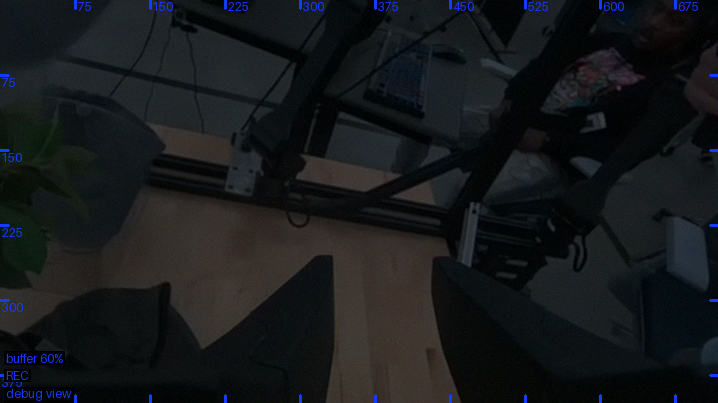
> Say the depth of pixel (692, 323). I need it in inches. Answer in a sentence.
From the lens, pixel (692, 323) is about 54.5 inches away.
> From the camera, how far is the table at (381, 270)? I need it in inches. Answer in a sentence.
The table at (381, 270) appears at a camera distance of 31.4 inches.
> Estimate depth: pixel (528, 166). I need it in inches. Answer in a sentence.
The distance between the lens and pixel (528, 166) is 61.1 inches.
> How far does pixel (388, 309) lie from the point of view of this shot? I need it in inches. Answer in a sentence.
The range from the camera to pixel (388, 309) is 29.1 inches.
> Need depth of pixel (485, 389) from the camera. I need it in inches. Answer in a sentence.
Relative to the camera, pixel (485, 389) sits at a depth of 3.1 inches.
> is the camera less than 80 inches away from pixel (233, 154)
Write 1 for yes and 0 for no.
1
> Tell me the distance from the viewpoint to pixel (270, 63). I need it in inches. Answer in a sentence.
The range from the camera to pixel (270, 63) is 114.6 inches.
